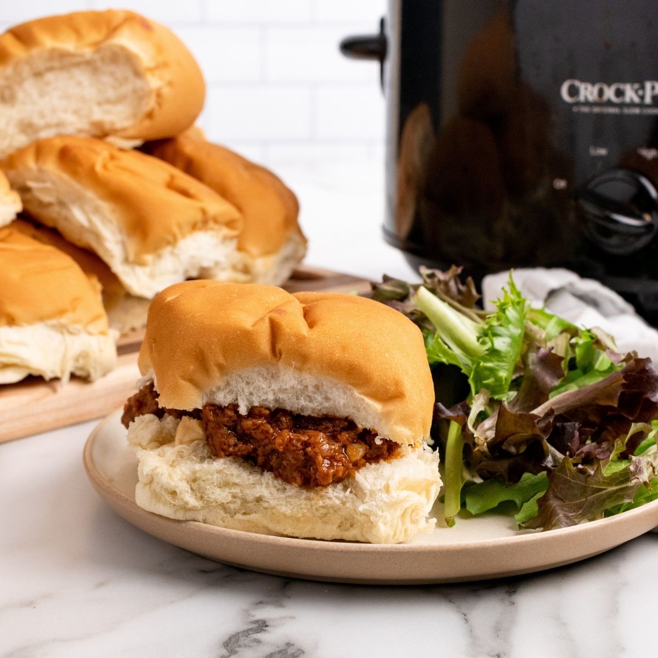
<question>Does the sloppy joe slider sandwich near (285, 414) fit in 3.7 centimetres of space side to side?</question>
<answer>no</answer>
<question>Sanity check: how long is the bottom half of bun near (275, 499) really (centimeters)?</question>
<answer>8.6</answer>
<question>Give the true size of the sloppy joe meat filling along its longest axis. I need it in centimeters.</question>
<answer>8.1</answer>
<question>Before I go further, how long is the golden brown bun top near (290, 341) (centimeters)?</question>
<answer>8.5</answer>
